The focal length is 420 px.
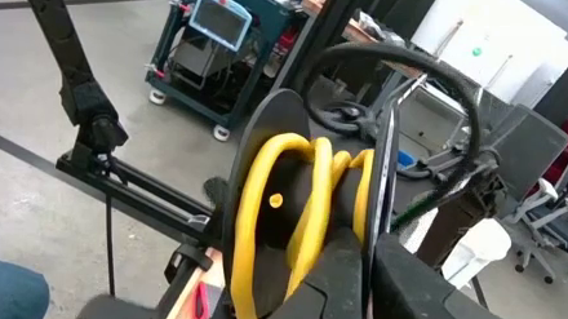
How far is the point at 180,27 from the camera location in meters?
2.531

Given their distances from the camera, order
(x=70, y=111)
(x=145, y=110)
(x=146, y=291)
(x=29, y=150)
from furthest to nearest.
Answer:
(x=145, y=110) > (x=29, y=150) > (x=146, y=291) > (x=70, y=111)

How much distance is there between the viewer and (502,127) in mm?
2942

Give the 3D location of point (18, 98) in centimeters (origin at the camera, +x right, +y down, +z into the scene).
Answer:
(-125.3, -28.5, 212.5)

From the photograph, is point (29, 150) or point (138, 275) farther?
point (29, 150)

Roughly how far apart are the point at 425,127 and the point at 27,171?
4361mm

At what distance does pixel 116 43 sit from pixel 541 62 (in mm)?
4307

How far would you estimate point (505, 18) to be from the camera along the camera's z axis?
4.402 metres

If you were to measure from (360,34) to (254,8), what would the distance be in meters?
0.594

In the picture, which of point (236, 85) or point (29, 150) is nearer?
point (29, 150)

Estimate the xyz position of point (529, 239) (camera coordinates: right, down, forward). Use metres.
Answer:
(2.292, 0.745, 3.642)

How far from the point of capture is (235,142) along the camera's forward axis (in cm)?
273.6

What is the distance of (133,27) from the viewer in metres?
3.504

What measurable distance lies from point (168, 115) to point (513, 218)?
2.476m

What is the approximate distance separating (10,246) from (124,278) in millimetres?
367

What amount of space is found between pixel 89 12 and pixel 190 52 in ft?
4.120

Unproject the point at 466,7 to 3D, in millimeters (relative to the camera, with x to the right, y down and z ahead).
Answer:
(1996, -1663, 4439)

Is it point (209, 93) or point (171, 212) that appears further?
point (209, 93)

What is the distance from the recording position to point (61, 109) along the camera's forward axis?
220.0cm

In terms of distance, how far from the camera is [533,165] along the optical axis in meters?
2.759

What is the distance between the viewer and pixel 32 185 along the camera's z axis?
1711 millimetres

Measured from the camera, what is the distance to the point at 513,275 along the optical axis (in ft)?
10.393

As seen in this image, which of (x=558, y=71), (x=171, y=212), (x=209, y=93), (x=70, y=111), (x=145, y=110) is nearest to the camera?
(x=70, y=111)
